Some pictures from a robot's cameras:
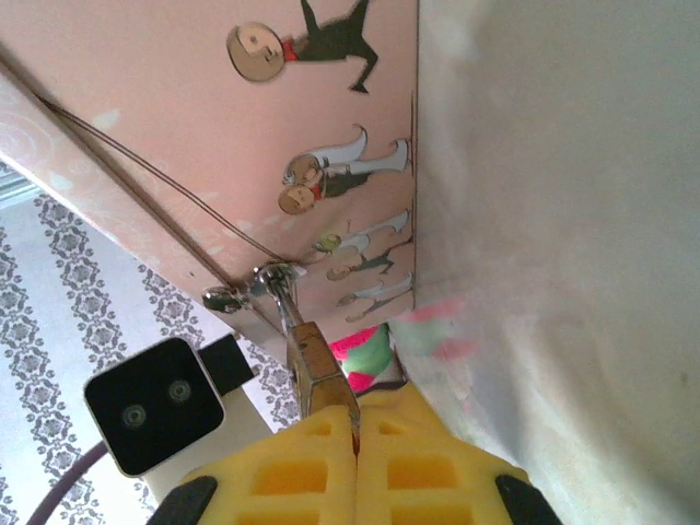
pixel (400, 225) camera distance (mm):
156
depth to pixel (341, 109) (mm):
99
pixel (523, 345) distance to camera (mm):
98
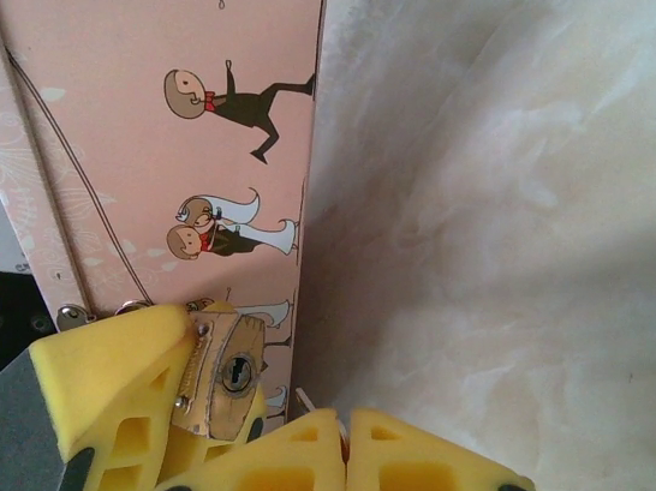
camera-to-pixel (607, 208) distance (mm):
124
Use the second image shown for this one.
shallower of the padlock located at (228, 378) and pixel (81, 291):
padlock located at (228, 378)
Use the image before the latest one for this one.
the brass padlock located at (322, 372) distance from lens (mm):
107
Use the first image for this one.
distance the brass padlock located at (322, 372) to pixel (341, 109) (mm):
64
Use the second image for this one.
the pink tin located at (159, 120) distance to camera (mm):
123
